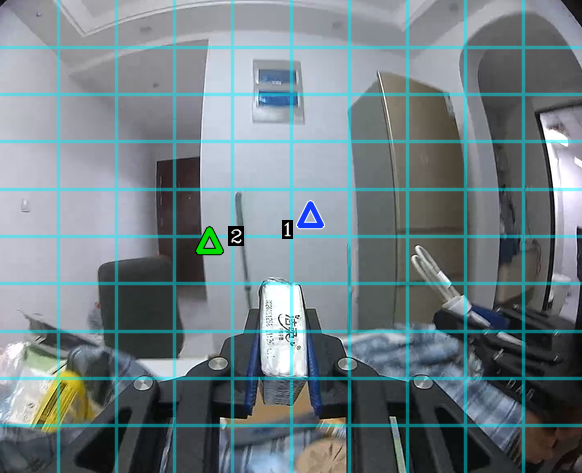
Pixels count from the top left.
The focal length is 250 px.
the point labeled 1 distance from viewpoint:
1.5 meters.
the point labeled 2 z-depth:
1.4 meters.
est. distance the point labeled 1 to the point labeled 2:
0.6 meters.
